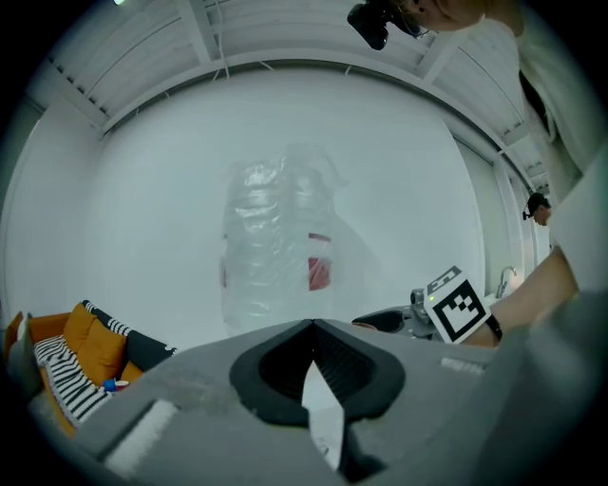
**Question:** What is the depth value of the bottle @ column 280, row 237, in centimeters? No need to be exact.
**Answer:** Somewhere near 22 cm.

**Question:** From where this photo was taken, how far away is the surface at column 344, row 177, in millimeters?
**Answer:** 614 mm.

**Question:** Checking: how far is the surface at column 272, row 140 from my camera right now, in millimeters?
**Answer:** 619 mm from the camera.

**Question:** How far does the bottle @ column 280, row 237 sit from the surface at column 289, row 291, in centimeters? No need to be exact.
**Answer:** 9 cm

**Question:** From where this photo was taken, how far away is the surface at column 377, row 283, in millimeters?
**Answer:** Approximately 568 mm.

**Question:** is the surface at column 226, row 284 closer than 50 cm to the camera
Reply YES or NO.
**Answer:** YES.

